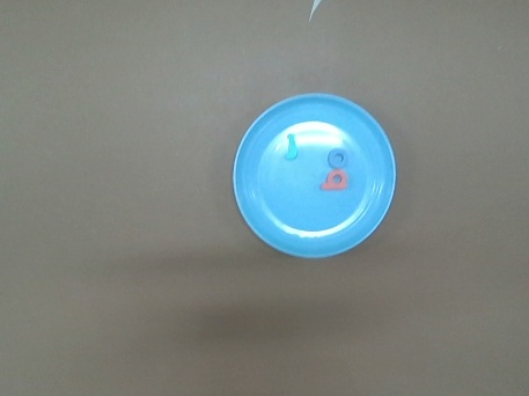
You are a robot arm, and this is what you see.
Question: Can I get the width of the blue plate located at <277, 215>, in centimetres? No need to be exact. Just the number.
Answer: 20

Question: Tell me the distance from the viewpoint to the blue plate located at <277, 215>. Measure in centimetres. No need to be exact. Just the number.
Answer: 57

